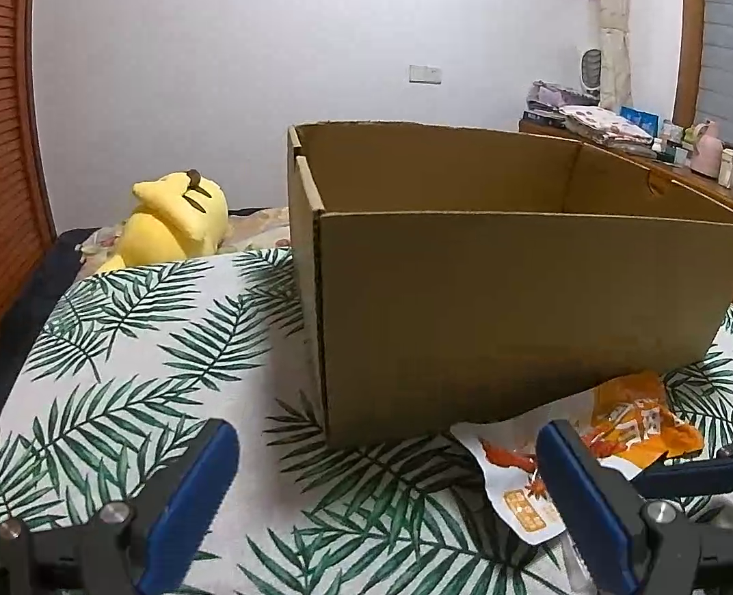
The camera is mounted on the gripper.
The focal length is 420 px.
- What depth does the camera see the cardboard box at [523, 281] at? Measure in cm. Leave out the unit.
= 16.7
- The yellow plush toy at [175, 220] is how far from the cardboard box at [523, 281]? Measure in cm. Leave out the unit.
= 78.5
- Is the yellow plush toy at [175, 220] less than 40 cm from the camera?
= no
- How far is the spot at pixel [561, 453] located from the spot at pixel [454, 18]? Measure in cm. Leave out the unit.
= 223.1
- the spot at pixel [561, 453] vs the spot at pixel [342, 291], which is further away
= spot at pixel [342, 291]
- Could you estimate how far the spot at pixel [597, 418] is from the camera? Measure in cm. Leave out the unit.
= 19.9
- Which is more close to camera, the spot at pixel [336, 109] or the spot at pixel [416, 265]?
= spot at pixel [416, 265]
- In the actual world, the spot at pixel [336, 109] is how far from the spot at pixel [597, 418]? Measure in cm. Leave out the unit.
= 195.9
